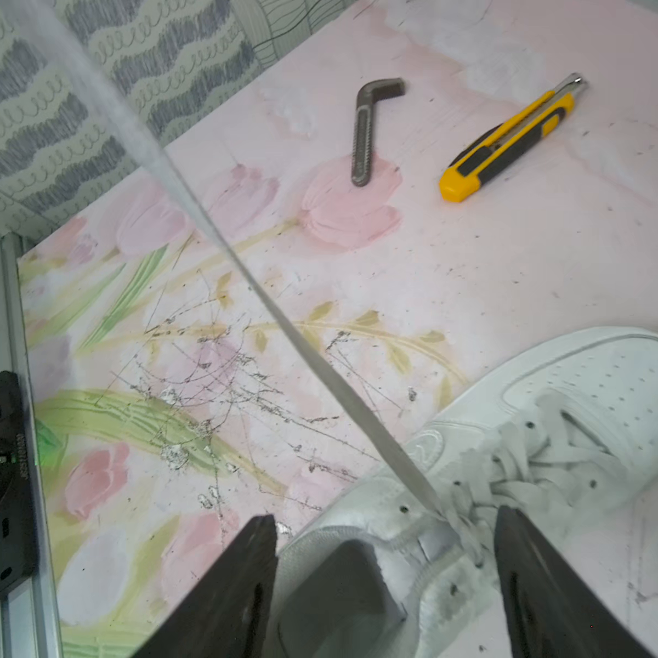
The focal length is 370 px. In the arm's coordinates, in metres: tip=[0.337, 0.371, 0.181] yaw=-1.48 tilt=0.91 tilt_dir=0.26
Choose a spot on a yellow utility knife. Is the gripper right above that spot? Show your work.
Yellow utility knife: at (510, 138)
Where the gripper would land: (417, 521)
Error right in the picture ≈ 0.080 m
Error up in the picture ≈ 0.278 m
Picture right, in the arm's axes = (cos(yaw), sin(yaw)) = (cos(-1.48), sin(-1.48)) = (0.091, -0.996)
Picture up, in the arm's axes = (-sin(yaw), cos(yaw)) = (0.996, 0.091)
Move = error right · picture right + error up · picture up = 0.080 · (0.091, -0.996) + 0.278 · (0.996, 0.091) = (0.284, -0.054) m
Target = tip + move = (0.337, 0.371) + (0.284, -0.054) = (0.621, 0.317) m
Length of the move = √(0.284² + (-0.054)²) = 0.289 m
Lined up (within 0.02 m)? 0.289 ≥ 0.02, so no
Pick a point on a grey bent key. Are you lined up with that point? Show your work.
Grey bent key: at (390, 88)
Where the gripper would land: (417, 521)
Error right in the picture ≈ -0.029 m
Error up in the picture ≈ 0.376 m
Picture right, in the arm's axes = (cos(yaw), sin(yaw)) = (cos(-1.48), sin(-1.48)) = (0.091, -0.996)
Picture up, in the arm's axes = (-sin(yaw), cos(yaw)) = (0.996, 0.091)
Move = error right · picture right + error up · picture up = -0.029 · (0.091, -0.996) + 0.376 · (0.996, 0.091) = (0.372, 0.063) m
Target = tip + move = (0.337, 0.371) + (0.372, 0.063) = (0.709, 0.434) m
Length of the move = √(0.372² + 0.063²) = 0.377 m
Lined up (within 0.02 m)? 0.377 ≥ 0.02, so no
